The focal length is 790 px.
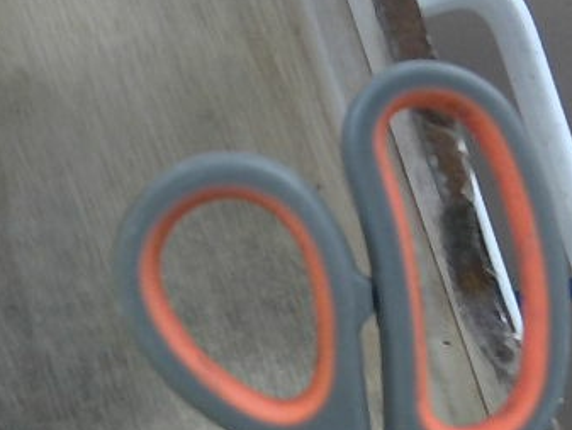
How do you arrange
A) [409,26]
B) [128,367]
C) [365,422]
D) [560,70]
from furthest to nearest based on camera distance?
[560,70] → [128,367] → [409,26] → [365,422]

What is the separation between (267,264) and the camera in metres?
0.248

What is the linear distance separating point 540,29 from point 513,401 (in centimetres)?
27.4

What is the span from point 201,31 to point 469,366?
13.2cm

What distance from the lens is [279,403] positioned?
0.443ft

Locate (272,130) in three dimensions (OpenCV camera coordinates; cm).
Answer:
(-0.4, -2.6, 25.1)

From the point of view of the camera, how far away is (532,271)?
0.141 metres

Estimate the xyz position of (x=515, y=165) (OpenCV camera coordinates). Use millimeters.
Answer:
(41, -9, 141)

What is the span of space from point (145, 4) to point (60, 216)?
0.233 feet

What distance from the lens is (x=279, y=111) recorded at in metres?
0.252

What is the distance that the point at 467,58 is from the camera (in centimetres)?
37.3

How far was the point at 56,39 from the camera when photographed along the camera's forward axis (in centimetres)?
25.3

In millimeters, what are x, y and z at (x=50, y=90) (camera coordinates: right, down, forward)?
(-73, -38, 252)

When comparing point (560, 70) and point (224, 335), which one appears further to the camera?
point (560, 70)

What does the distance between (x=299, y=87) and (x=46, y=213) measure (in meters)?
0.088

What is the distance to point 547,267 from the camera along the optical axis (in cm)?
14.1

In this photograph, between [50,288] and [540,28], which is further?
[540,28]

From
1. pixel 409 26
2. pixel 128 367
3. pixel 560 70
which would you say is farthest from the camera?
pixel 560 70

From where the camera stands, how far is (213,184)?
0.448 ft

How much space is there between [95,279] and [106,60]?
0.223 ft

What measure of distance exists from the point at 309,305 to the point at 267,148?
0.051m

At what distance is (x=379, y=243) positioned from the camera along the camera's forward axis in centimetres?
13.6

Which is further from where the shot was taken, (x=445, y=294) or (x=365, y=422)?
(x=445, y=294)
